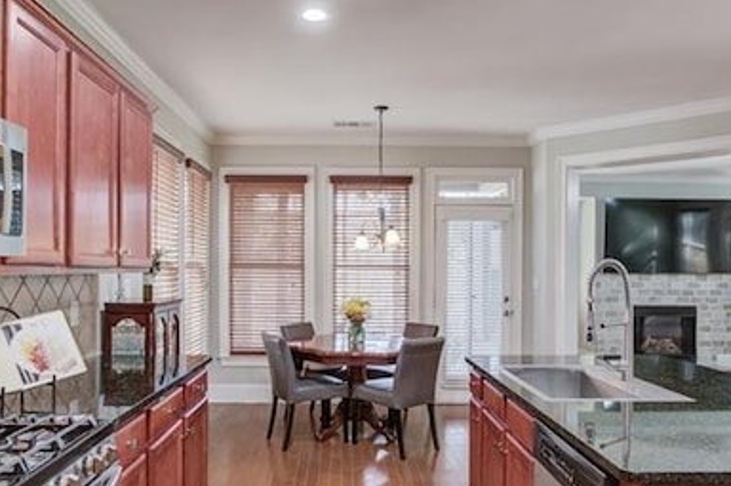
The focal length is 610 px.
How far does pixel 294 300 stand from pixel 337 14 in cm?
352

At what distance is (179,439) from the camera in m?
2.76

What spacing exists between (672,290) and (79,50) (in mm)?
8294

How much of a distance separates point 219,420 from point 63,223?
3.54m

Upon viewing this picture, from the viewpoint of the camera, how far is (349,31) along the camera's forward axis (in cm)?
341

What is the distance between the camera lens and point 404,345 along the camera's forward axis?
4316mm

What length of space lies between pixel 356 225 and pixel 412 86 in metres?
2.02

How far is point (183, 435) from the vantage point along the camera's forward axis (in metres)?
2.82

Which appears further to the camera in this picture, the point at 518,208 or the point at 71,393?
the point at 518,208

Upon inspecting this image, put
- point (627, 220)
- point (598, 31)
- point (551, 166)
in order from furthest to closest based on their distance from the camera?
point (627, 220)
point (551, 166)
point (598, 31)

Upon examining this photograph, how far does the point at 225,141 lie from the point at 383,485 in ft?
12.3

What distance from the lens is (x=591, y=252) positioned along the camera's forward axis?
28.1ft

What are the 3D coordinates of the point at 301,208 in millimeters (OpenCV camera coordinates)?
(-645, -340, 6192)

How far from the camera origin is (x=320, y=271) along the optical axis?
6.17m

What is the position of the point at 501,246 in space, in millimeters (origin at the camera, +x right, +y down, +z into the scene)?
(1387, 44, 6302)

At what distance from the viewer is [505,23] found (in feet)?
10.8

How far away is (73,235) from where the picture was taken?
240 centimetres

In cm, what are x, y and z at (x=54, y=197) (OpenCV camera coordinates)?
(-116, -17, 227)

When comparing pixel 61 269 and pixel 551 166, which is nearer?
pixel 61 269

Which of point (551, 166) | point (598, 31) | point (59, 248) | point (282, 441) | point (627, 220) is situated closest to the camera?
point (59, 248)

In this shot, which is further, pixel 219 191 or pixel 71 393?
pixel 219 191

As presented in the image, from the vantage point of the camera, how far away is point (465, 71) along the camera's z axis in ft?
13.6

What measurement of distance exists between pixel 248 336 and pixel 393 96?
9.42 feet
